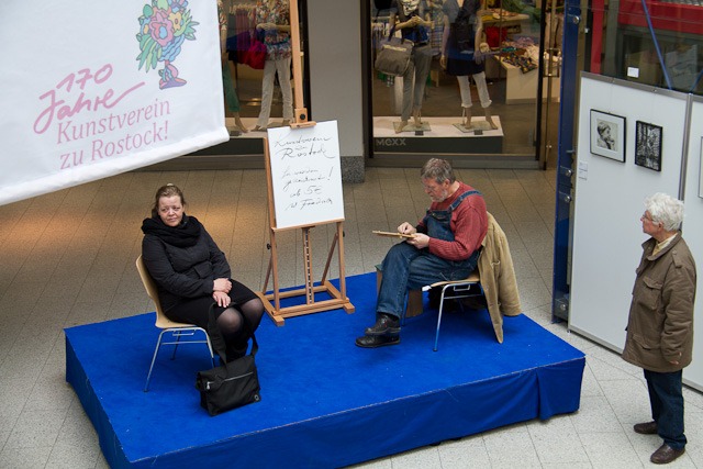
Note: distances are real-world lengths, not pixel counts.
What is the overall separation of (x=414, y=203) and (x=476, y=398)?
13.1 feet

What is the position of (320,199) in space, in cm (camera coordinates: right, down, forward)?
(-19, -22, 643)

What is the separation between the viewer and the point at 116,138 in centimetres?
509

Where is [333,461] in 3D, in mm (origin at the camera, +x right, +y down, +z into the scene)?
(-94, 1179, 5359)

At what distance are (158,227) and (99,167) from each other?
733 mm

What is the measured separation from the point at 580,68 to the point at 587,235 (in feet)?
3.57

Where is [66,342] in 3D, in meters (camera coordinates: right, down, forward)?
(-1.74, 0.66, 6.31)

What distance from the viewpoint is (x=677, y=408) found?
5.29m

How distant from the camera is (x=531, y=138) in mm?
10570

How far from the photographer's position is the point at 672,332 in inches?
199

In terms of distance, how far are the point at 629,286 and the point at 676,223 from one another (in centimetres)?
125

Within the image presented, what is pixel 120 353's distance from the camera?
6.11 m

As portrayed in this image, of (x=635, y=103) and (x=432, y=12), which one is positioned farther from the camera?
(x=432, y=12)

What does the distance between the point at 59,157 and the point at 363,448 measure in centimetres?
214

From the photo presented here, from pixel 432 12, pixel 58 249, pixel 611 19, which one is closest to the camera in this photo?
pixel 611 19

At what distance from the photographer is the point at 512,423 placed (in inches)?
228

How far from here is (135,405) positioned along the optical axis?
18.0 ft

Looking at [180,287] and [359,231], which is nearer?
[180,287]

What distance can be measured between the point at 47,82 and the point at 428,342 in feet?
8.73

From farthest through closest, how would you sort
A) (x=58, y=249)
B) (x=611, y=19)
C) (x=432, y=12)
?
(x=432, y=12), (x=58, y=249), (x=611, y=19)

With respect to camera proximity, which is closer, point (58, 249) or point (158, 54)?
point (158, 54)

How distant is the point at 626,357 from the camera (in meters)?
5.29

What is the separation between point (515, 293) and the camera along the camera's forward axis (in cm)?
604
